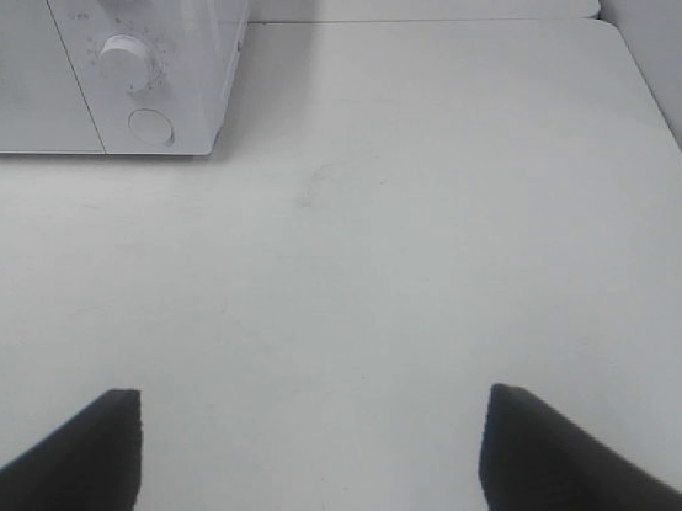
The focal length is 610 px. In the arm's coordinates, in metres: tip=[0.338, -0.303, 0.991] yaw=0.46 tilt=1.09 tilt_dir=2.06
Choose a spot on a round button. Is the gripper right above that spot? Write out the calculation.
Round button: at (148, 123)
Going straight down, the gripper lands: below the image
Offset right in the image ≈ -0.133 m
Offset up in the image ≈ 0.357 m
Image right, in the arm's axes = (cos(yaw), sin(yaw)) = (cos(0.46), sin(0.46)) = (0.896, 0.444)
Image up, in the arm's axes = (-sin(yaw), cos(yaw)) = (-0.444, 0.896)
Move = offset right × image right + offset up × image up = -0.133 × (0.896, 0.444) + 0.357 × (-0.444, 0.896) = (-0.278, 0.261) m
Goal = tip + move = (0.338, -0.303) + (-0.278, 0.261) = (0.060, -0.042) m
Distance to move = √((-0.278)² + 0.261²) = 0.381 m
Lined up (within 0.02 m)? 0.381 ≥ 0.02, so no
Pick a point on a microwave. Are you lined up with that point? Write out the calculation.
Microwave: at (67, 76)
Going straight down, the gripper lands: below the image
Offset right in the image ≈ -0.184 m
Offset up in the image ≈ 0.360 m
Image right, in the arm's axes = (cos(yaw), sin(yaw)) = (cos(0.46), sin(0.46)) = (0.896, 0.444)
Image up, in the arm's axes = (-sin(yaw), cos(yaw)) = (-0.444, 0.896)
Move = offset right × image right + offset up × image up = -0.184 × (0.896, 0.444) + 0.360 × (-0.444, 0.896) = (-0.325, 0.241) m
Goal = tip + move = (0.338, -0.303) + (-0.325, 0.241) = (0.013, -0.062) m
Distance to move = √((-0.325)² + 0.241²) = 0.405 m
Lined up (within 0.02 m)? 0.405 ≥ 0.02, so no
